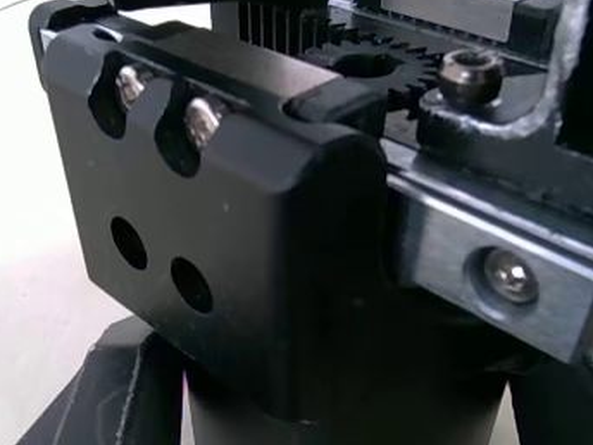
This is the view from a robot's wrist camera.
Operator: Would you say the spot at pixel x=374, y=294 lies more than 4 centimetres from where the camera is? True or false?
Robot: true
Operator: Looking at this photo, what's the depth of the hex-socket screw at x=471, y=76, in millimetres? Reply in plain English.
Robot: The distance between the lens and the hex-socket screw at x=471, y=76 is 60 millimetres.
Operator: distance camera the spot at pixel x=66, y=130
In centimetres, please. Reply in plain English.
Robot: In camera coordinates, the spot at pixel x=66, y=130 has a depth of 7.2 centimetres.
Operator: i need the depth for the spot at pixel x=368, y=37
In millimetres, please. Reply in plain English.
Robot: Seen from the camera, the spot at pixel x=368, y=37 lies at a depth of 80 millimetres.
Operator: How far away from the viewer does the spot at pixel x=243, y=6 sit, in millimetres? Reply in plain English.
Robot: The depth of the spot at pixel x=243, y=6 is 85 millimetres.
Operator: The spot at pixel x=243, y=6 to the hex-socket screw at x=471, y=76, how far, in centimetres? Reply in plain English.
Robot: The hex-socket screw at x=471, y=76 lies at a distance from the spot at pixel x=243, y=6 of about 3.6 centimetres.
